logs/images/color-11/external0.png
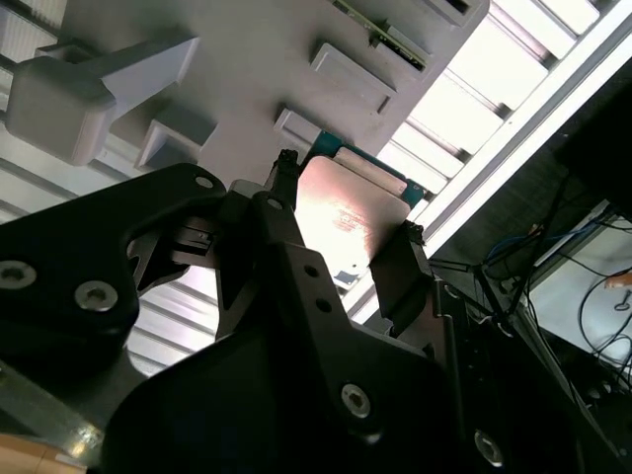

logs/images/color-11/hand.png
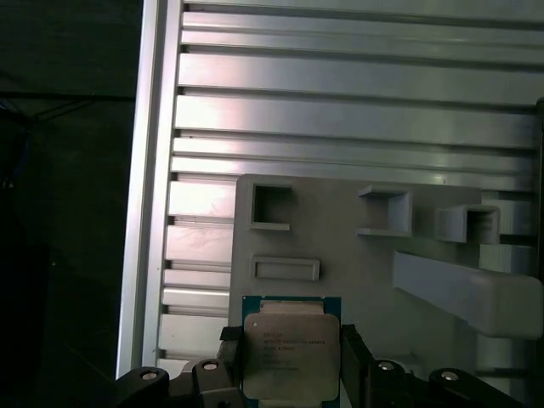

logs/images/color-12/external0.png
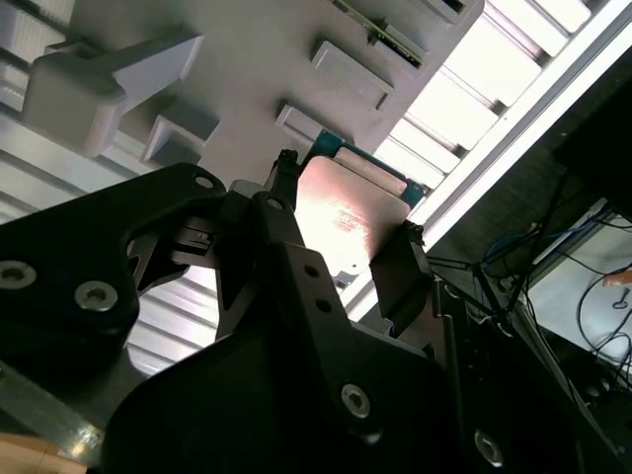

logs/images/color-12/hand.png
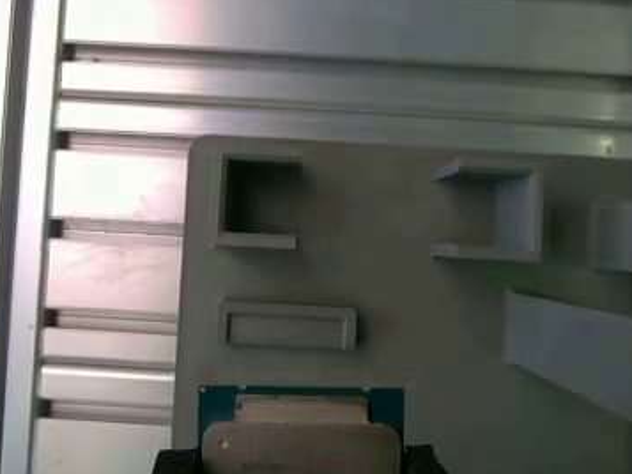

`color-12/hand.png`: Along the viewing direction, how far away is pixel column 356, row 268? 30.8 centimetres.
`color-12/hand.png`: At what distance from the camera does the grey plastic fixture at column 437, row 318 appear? 31.1 centimetres.
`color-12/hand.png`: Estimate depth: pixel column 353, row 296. 30.8 centimetres.
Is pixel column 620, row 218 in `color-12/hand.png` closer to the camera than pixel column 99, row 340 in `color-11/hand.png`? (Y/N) Y.
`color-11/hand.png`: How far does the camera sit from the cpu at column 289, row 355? 14.7 centimetres.
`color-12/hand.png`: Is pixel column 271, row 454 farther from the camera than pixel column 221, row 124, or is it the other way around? Pixel column 221, row 124.
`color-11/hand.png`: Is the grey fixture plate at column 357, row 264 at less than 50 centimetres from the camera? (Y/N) Y.
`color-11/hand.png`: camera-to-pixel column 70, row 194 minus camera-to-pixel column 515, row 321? 101.1 centimetres.
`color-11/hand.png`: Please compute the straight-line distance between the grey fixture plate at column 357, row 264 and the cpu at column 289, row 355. 16.2 centimetres.
